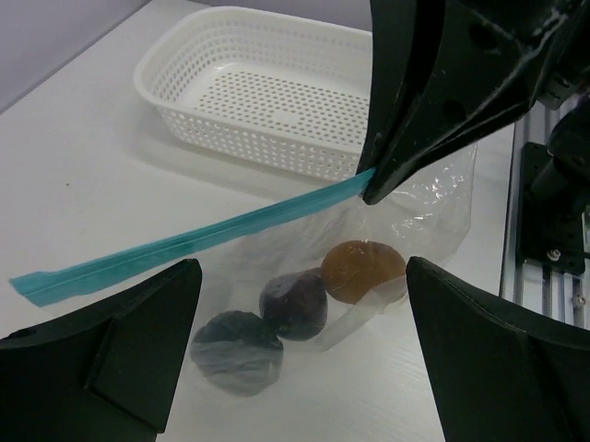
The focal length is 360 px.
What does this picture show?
It shows a black robot gripper holding the edge of a clear plastic bag with three rounded objects in it, near a white perforated basket.
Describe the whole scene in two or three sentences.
A black gripper holds the teal strip along the edge of a clear plastic bag on a white surface. Three rounded objects, two dark and one orange-brown, can be seen in the bag. A white basket with small holes sits behind it, and two black gripper fingers show at the bottom of the view.
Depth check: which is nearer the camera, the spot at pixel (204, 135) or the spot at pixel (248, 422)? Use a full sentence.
When the spot at pixel (204, 135) and the spot at pixel (248, 422) are compared by distance to the camera, the closer is the spot at pixel (248, 422).
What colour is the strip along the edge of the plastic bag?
Teal
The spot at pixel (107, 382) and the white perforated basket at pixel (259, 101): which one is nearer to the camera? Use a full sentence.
Of the two, the spot at pixel (107, 382) and the white perforated basket at pixel (259, 101), the one nearest the camera is the spot at pixel (107, 382).
